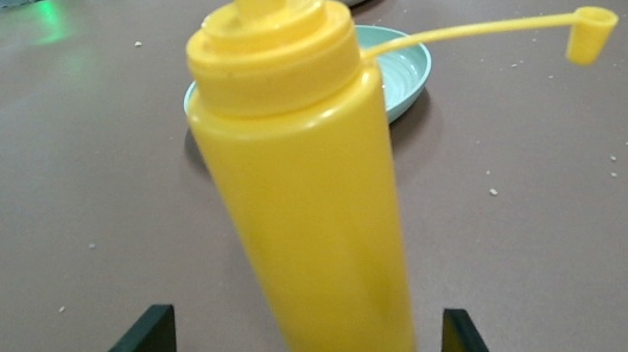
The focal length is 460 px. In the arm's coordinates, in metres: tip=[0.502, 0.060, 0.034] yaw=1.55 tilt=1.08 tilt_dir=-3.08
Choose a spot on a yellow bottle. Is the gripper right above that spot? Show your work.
Yellow bottle: at (311, 221)
Spot straight below the gripper: (313, 318)
Error right in the picture ≈ 0.013 m
Error up in the picture ≈ -0.021 m (measured parallel to the ground, though from here the point appears above the landing spot)
Picture right, in the arm's axes = (cos(yaw), sin(yaw)) = (cos(1.55), sin(1.55)) = (0.021, 1.000)
Picture up, in the arm's axes = (-sin(yaw), cos(yaw)) = (-1.000, 0.021)
Move = error right × picture right + error up × picture up = 0.013 × (0.021, 1.000) + (-0.021) × (-1.000, 0.021) = (0.021, 0.013) m
Goal = tip + move = (0.502, 0.060) + (0.021, 0.013) = (0.523, 0.073) m
Distance to move = √(0.021² + 0.013²) = 0.025 m
Lined up (within 0.02 m)? 0.025 ≥ 0.02, so no
